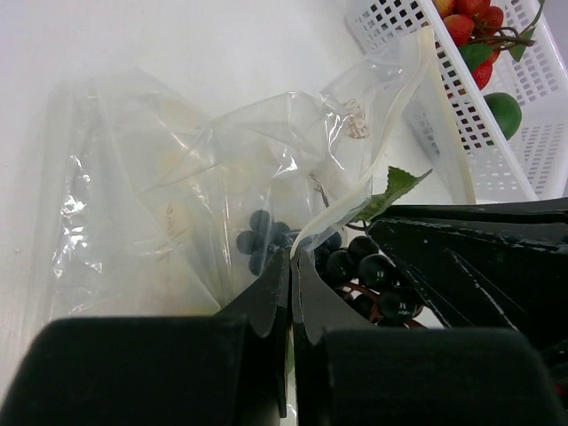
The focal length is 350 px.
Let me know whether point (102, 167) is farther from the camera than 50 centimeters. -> No
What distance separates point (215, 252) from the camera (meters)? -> Its depth is about 0.255 meters.
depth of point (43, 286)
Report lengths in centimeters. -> It's 20.3 centimeters away.
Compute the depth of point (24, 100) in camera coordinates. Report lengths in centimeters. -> It's about 21.2 centimeters away.
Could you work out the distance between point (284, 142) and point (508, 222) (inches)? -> I get 7.5 inches.
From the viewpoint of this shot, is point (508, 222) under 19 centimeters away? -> Yes
